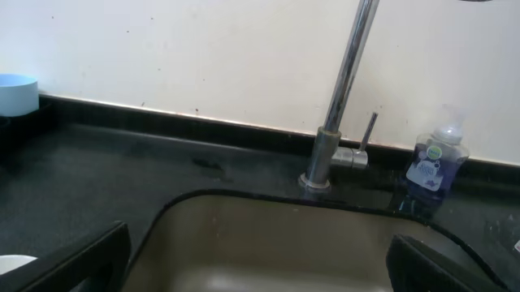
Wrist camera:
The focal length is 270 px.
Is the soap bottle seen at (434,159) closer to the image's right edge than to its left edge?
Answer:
yes
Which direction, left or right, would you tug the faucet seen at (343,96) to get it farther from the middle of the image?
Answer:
right
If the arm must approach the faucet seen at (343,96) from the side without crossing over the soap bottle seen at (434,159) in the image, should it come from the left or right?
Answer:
left
